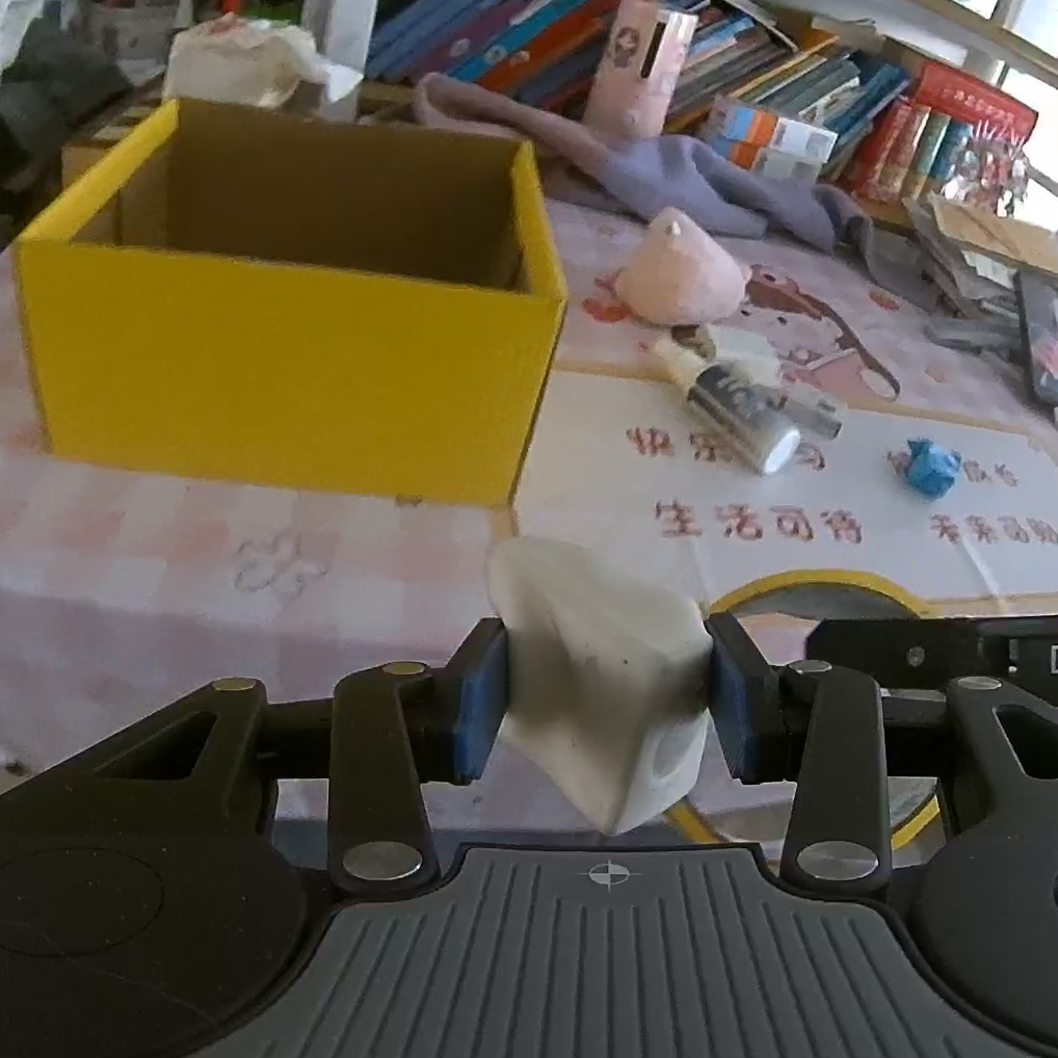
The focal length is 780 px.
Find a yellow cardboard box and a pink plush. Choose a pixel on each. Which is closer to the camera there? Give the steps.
Yellow cardboard box: at (260, 298), depth ≈ 28.2 cm
Pink plush: at (682, 274), depth ≈ 53.7 cm
Comparison: 28.2 < 53.7
Closer to the camera: yellow cardboard box
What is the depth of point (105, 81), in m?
0.58
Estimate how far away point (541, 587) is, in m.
0.14
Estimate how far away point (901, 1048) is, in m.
0.04
